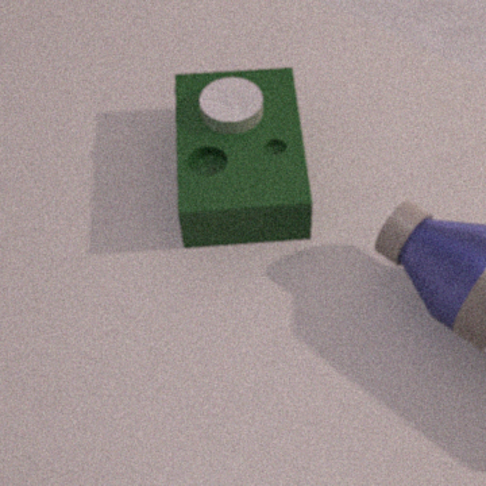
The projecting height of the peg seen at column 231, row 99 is 0.9 centimeters.
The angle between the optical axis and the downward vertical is 36°.
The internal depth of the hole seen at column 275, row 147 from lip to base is 0.4 centimeters.
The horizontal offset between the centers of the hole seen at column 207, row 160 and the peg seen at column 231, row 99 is 3.8 centimeters.
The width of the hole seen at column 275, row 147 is 1.1 centimeters.
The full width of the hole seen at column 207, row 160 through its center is 2.1 centimeters.
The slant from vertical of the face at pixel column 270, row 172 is 90°.
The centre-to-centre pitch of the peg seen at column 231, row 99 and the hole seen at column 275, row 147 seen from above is 3.5 centimeters.
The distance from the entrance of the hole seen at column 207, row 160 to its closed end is 0.7 centimeters.
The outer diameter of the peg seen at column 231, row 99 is 3.3 centimeters.
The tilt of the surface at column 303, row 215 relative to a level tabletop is 90°.
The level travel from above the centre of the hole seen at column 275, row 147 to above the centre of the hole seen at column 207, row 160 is 3.6 centimeters.
